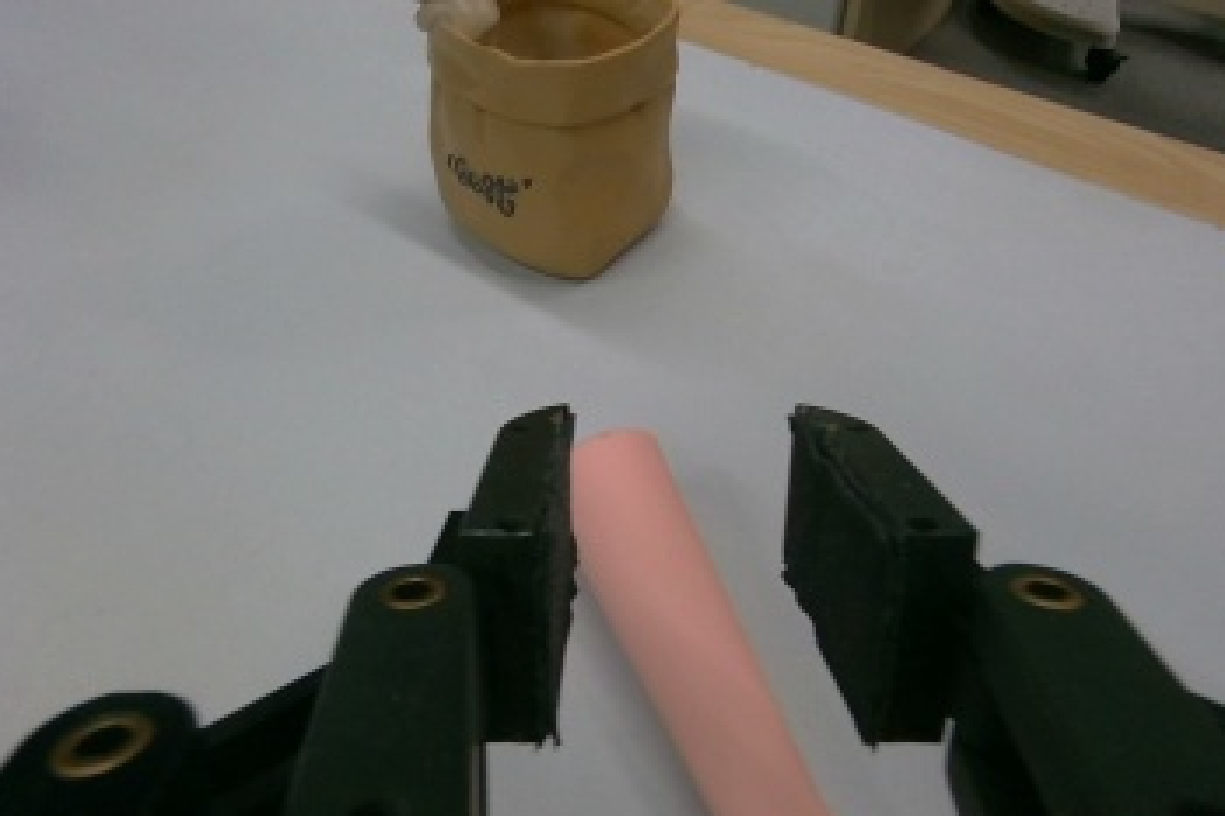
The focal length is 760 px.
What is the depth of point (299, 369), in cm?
23.5
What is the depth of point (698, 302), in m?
0.25
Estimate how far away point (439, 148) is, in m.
0.25
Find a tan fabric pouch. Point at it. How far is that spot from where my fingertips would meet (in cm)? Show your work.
Where the fingertips would meet: pixel (674, 478), depth ≈ 11.2 cm
Tan fabric pouch: pixel (551, 92), depth ≈ 20.6 cm
Forward = object depth - fingertip depth = 20.6 - 11.2 = 9.4 cm
Right of the fingertips ≈ -2.6 cm
Down from the fingertips ≈ -9.8 cm
Straight-line distance = √(forward² + right² + down²) = √(9.4² + (-2.6)² + (-9.8)²) = 13.8 cm
